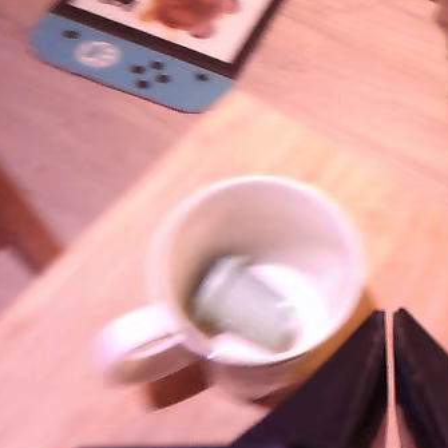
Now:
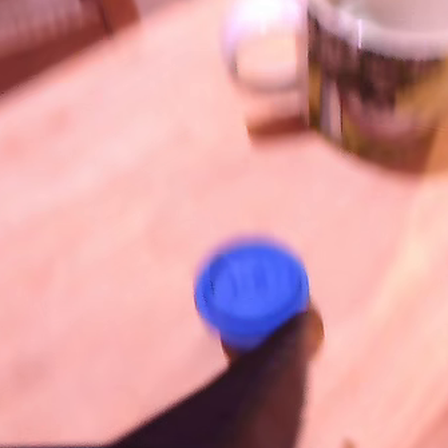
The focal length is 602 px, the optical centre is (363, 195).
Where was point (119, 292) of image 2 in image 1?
out of view
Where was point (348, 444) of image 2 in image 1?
out of view
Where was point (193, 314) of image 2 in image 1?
out of view
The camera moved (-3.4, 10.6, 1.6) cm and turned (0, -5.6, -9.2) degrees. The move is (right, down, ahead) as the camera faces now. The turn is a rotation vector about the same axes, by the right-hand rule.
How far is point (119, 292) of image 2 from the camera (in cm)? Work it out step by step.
Match in image 1: out of view, so can't triangulate
Depth by eye ≈ 22.3 cm
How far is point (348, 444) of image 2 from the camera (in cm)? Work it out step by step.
Match in image 1: out of view, so can't triangulate
Depth by eye ≈ 20.9 cm
